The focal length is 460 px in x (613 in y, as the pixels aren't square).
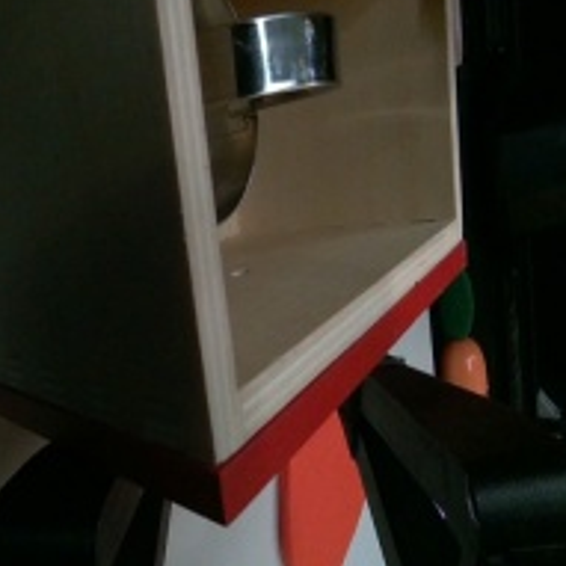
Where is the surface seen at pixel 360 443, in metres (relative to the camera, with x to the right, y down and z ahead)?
(0.020, 0.032, 0.125)

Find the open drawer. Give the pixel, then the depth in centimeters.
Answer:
(315, 205), 15.1 centimeters

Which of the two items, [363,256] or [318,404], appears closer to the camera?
[318,404]

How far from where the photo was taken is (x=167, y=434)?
0.211 ft

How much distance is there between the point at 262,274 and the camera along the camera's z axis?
11.6 cm

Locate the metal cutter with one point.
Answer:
[283, 51]

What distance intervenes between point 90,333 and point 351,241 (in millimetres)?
76

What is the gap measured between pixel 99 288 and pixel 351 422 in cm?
8.3

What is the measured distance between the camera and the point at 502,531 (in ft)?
0.241

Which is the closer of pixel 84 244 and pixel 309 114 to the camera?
pixel 84 244

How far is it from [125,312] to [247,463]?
0.023 m

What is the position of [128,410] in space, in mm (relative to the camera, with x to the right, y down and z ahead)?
(-23, 14, 68)

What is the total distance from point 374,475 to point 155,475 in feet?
0.221

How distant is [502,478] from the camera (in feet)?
0.246

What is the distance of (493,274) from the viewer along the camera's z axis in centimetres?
59.2

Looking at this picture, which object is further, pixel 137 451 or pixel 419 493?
pixel 419 493

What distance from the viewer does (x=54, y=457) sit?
8.2cm

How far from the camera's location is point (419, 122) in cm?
13.1

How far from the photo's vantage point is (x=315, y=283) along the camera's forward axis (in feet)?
0.332
